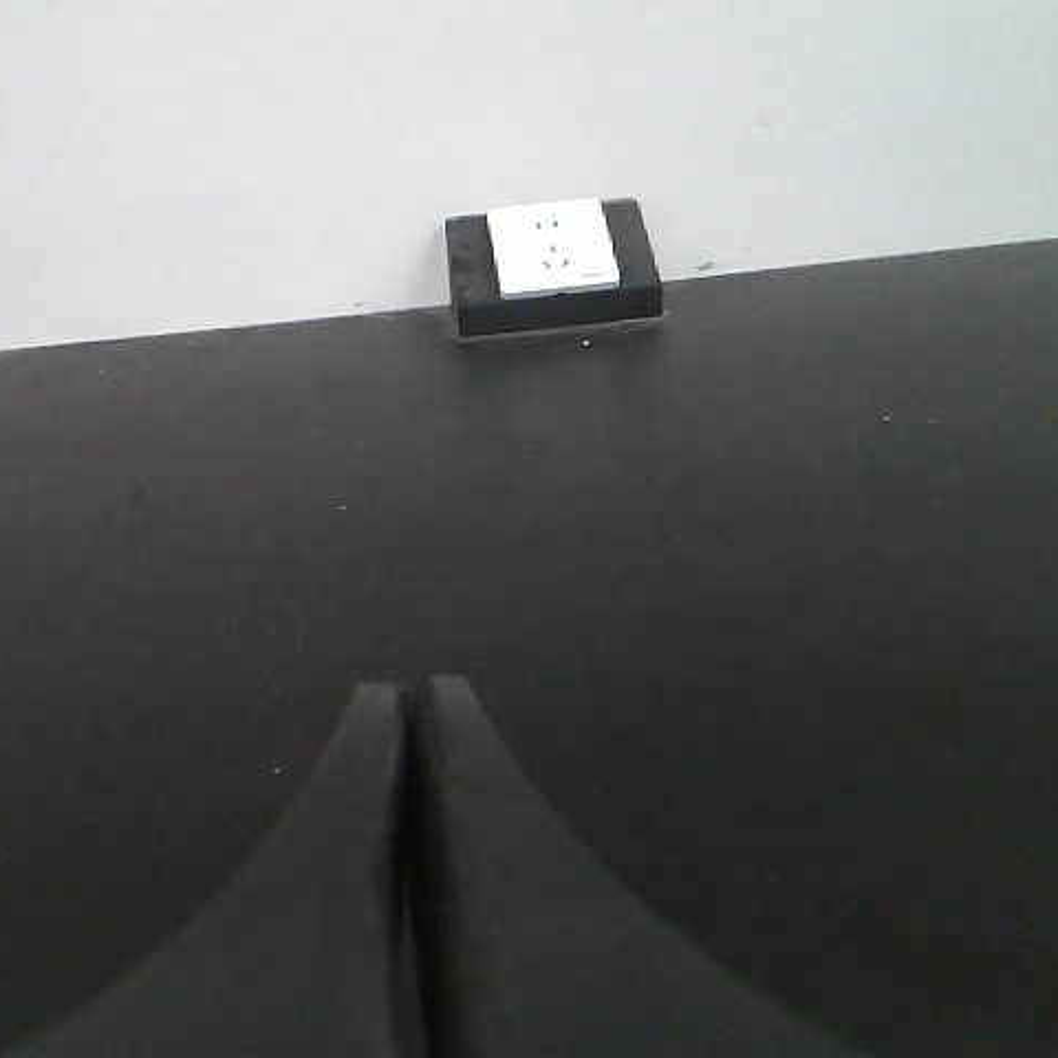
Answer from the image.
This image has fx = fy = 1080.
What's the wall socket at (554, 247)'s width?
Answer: Maybe 86 millimeters.
